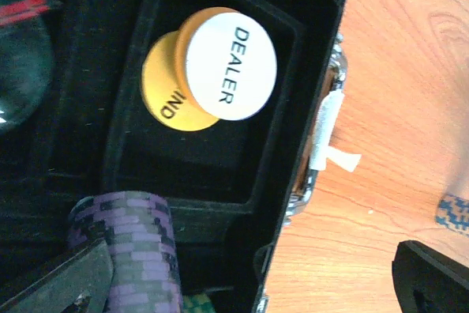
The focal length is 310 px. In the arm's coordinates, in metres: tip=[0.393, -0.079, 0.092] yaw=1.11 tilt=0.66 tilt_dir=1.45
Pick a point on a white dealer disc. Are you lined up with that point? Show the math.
White dealer disc: pixel (230, 55)
Spot straight below the gripper: (178, 201)
Error right in the picture ≈ 0.027 m
Error up in the picture ≈ 0.063 m
Picture right, in the arm's axes = (cos(yaw), sin(yaw)) = (cos(1.11), sin(1.11)) = (0.445, 0.896)
Picture up, in the arm's axes = (-sin(yaw), cos(yaw)) = (-0.896, 0.445)
Move = error right × picture right + error up × picture up = 0.027 × (0.445, 0.896) + 0.063 × (-0.896, 0.445) = (-0.044, 0.052) m
New position = tip + move = (0.393, -0.079) + (-0.044, 0.052) = (0.349, -0.027) m
Length of the move = √((-0.044)² + 0.052²) = 0.068 m
Lined up (within 0.02 m)? 0.068 ≥ 0.02, so no
